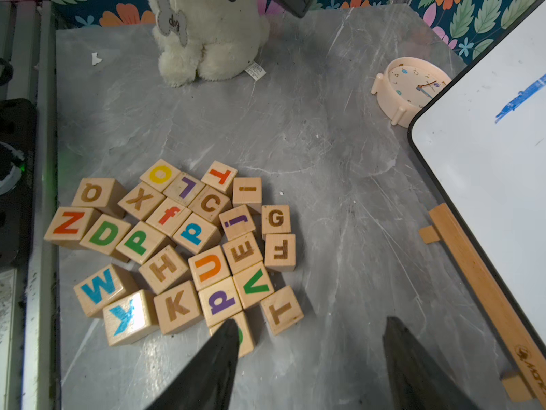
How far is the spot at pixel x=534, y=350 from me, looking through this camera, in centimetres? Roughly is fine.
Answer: 16 cm
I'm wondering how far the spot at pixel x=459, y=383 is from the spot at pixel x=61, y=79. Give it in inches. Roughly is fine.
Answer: 23 in
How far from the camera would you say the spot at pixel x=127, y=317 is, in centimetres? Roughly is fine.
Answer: 20 cm
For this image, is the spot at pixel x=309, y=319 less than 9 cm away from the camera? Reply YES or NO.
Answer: NO
